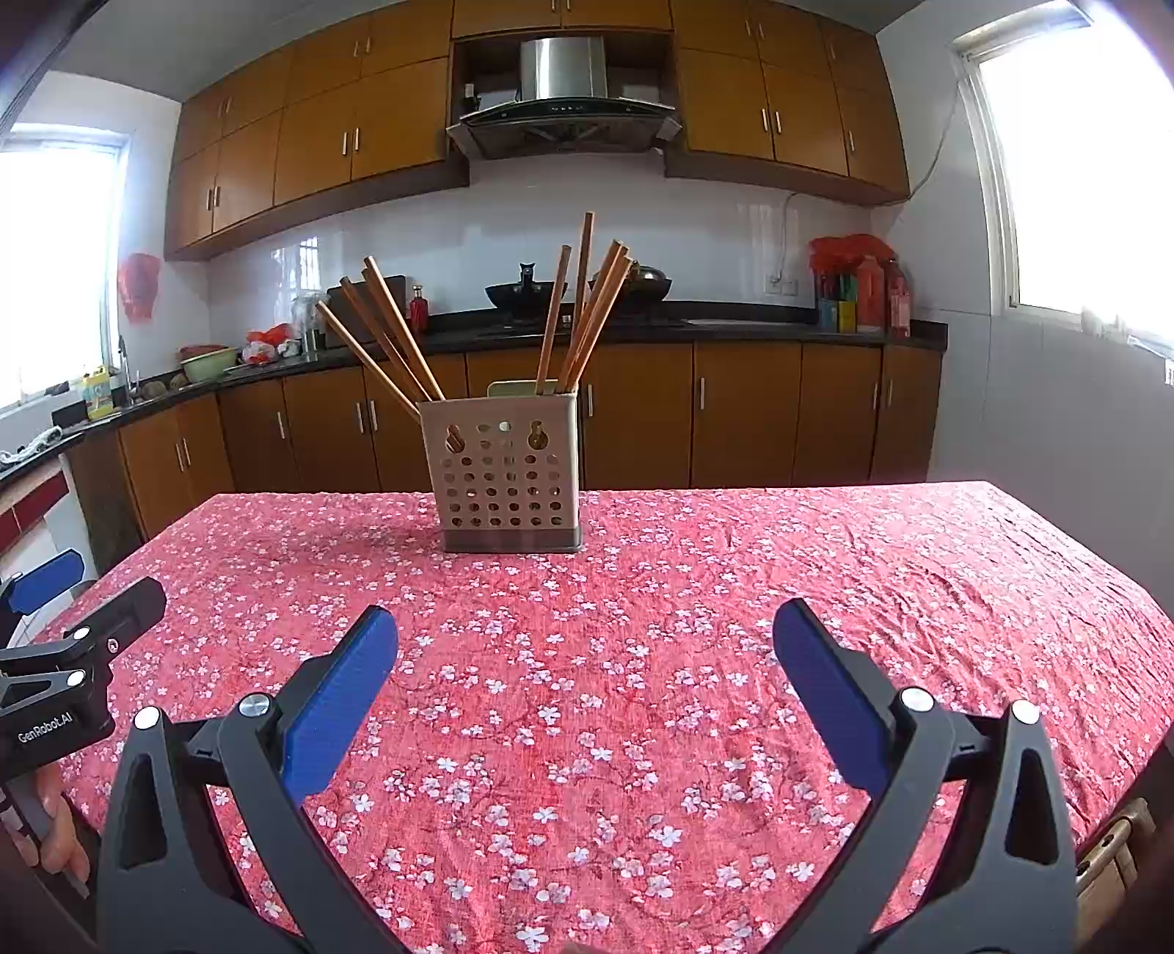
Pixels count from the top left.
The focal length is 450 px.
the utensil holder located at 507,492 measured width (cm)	13.0
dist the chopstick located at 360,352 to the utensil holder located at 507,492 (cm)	17.4
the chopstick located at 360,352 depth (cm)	33.2
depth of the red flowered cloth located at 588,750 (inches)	8.1
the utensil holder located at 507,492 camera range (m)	0.386
